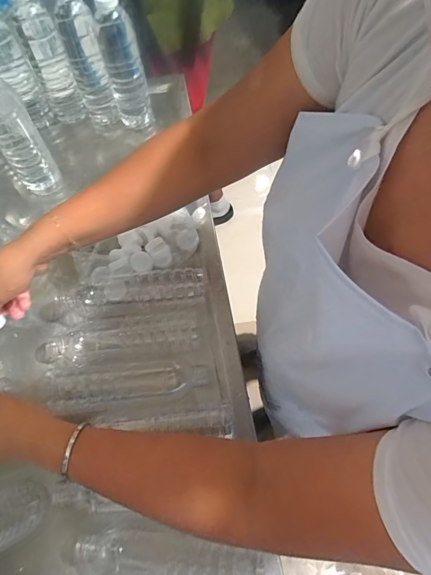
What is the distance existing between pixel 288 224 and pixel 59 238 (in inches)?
9.79

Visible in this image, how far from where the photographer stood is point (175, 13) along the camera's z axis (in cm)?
72.6

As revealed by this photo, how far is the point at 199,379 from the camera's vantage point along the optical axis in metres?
0.459

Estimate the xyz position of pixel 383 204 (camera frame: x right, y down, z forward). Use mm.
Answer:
(107, -53, 222)

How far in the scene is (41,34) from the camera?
1.794ft

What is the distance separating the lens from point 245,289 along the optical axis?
1.677 m

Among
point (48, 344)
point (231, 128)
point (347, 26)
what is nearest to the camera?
point (347, 26)

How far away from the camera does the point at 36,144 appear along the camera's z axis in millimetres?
524

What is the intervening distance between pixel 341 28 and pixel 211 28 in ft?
2.414

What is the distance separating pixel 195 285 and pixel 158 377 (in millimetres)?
134

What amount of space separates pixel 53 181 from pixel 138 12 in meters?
0.401

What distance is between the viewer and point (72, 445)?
32.3cm

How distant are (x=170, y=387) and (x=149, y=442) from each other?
0.431ft

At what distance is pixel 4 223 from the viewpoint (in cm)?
57.7

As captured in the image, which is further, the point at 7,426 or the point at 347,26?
the point at 7,426

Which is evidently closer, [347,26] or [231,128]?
[347,26]

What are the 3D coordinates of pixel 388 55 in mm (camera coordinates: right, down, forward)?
(103, -138, 207)

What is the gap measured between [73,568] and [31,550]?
2.14 inches

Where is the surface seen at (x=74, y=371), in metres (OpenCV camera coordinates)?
(-0.181, 0.108, 0.448)

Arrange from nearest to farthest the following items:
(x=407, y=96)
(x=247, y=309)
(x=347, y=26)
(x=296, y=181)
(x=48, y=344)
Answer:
(x=407, y=96) < (x=347, y=26) < (x=296, y=181) < (x=48, y=344) < (x=247, y=309)

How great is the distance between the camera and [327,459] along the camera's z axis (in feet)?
0.812

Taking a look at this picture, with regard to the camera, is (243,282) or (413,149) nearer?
(413,149)

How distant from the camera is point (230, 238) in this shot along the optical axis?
1.591m
